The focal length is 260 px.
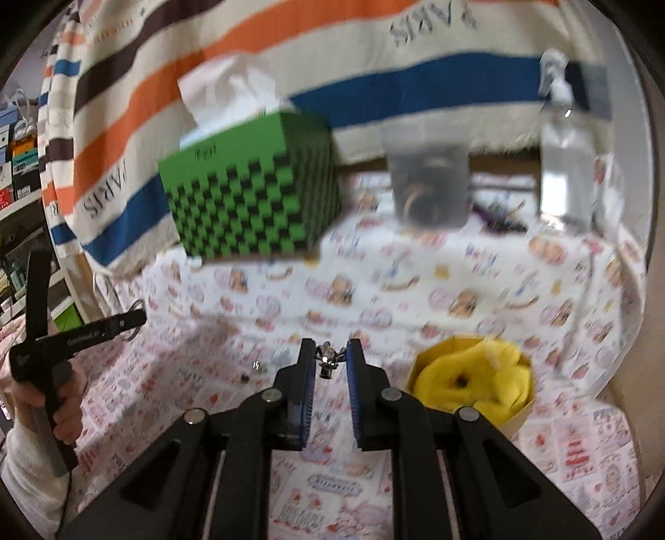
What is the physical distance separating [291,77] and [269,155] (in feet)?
0.50

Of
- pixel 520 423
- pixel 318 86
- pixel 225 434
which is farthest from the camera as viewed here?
pixel 318 86

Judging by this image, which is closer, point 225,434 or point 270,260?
point 225,434

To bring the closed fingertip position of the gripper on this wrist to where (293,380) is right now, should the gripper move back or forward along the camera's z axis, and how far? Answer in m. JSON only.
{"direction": "back", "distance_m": 0.044}

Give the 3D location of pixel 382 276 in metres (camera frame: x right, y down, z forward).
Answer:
(0.052, -0.004, 0.249)

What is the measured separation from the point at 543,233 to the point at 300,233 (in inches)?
9.66

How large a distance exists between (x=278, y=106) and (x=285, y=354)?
289 millimetres

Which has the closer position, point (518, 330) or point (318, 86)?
point (518, 330)

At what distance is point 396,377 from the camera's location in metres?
0.26

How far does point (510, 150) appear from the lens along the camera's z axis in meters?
0.20

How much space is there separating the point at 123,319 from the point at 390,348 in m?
0.30

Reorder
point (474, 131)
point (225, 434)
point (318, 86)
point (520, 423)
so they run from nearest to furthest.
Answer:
point (225, 434) → point (520, 423) → point (474, 131) → point (318, 86)

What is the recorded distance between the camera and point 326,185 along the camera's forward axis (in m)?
0.28

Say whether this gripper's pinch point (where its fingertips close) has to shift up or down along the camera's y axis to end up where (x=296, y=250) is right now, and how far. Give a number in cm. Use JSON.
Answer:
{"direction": "up", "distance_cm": 6.5}

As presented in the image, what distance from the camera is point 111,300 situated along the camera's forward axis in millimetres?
472

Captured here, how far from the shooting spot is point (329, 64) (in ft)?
0.73

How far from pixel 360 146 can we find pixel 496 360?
0.29 meters

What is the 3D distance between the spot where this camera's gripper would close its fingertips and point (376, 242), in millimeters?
135

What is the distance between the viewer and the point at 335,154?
301mm

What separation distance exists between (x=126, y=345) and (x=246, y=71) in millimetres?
518

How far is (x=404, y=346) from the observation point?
28.2 centimetres

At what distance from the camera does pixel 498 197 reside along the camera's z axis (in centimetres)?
25.9

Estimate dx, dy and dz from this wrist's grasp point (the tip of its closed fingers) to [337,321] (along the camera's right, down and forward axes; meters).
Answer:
(0.007, 0.012, 0.164)

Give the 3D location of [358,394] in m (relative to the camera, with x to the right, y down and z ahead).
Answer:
(0.009, 0.038, 0.078)

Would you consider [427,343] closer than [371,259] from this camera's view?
No

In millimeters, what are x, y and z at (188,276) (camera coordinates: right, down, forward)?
(-212, -6, 339)

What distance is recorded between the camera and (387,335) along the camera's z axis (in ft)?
0.93
